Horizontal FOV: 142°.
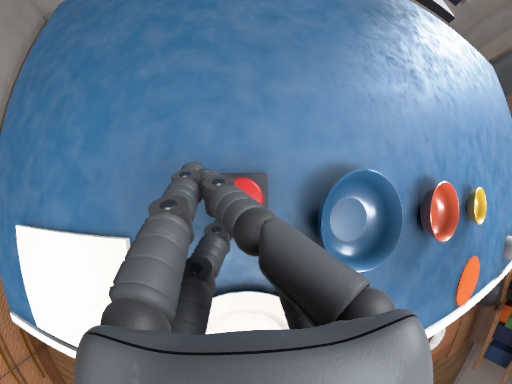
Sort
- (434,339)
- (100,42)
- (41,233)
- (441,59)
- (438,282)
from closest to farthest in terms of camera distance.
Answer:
(41,233) < (100,42) < (438,282) < (441,59) < (434,339)

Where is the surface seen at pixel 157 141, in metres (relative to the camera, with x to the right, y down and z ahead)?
(-0.129, -0.066, 0.244)

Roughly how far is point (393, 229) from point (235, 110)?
0.259 metres

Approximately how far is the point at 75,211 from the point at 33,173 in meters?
0.152

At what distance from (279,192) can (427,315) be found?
411mm

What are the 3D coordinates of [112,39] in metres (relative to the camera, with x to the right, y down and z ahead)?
(-0.271, -0.288, 0.246)

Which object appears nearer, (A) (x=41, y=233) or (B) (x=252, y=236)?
(B) (x=252, y=236)

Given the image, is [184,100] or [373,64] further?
[373,64]

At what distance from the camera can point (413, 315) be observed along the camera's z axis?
3.0 cm

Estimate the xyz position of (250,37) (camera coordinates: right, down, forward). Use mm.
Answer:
(-9, -246, 265)

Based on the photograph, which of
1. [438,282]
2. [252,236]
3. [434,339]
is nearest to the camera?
[252,236]

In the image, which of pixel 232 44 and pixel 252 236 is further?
pixel 232 44

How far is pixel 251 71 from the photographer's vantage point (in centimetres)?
26.0

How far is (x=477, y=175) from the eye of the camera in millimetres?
298

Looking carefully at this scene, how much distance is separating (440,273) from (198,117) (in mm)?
513

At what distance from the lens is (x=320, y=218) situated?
0.687 feet

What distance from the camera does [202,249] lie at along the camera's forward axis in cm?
10.9

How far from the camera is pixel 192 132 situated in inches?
9.78

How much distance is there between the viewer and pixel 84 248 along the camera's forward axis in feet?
0.695

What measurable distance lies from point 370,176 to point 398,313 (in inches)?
8.81

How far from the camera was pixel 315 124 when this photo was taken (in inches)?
10.34

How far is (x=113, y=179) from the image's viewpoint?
236 millimetres

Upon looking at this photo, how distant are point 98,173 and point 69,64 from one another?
27.6 cm
